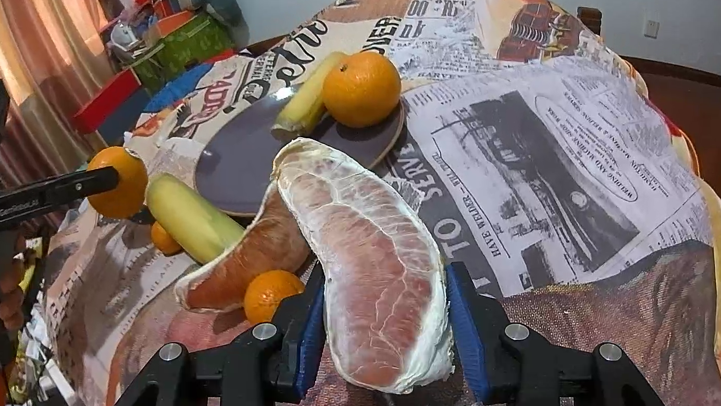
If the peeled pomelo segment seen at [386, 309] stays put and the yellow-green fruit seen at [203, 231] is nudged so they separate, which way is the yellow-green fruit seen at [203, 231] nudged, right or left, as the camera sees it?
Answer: Left.
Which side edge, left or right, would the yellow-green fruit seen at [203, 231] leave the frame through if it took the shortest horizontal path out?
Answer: Left.
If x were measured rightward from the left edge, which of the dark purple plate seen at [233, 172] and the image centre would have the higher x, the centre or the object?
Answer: The centre.
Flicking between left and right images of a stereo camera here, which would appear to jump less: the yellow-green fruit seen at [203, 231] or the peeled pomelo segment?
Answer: The yellow-green fruit.
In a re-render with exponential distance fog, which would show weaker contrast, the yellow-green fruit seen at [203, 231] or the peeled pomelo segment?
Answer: The yellow-green fruit.
